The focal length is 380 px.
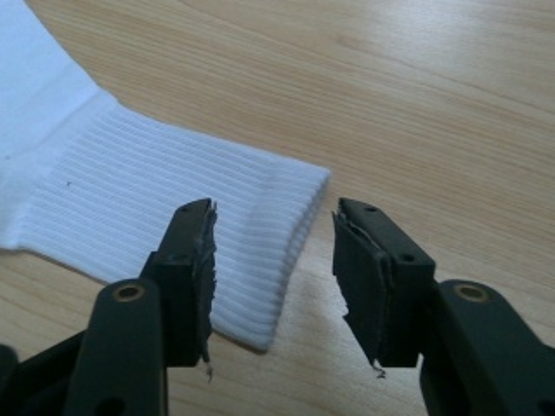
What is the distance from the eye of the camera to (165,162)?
15.7 cm

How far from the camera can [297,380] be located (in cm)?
12.7

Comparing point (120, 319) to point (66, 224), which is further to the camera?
point (66, 224)

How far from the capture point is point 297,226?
0.144 meters

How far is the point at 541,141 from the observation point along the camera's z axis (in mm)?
172

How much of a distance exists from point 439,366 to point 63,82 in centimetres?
18.9

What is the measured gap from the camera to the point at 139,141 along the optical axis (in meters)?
0.161

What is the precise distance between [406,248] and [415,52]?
0.146m

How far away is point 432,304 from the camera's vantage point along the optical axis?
0.238 feet

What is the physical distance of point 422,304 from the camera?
0.074 m

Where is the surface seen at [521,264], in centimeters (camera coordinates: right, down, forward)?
(9.0, 2.1, 14.9)

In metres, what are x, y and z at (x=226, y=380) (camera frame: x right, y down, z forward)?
(-0.017, 0.058, 0.125)

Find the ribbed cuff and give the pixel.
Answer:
(162, 226)

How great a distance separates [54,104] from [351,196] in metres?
0.141

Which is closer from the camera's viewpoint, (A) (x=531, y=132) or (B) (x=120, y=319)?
(B) (x=120, y=319)

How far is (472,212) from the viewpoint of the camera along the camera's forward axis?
15.6 centimetres

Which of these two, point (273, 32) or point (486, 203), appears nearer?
point (486, 203)

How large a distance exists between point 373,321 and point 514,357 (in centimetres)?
2.7
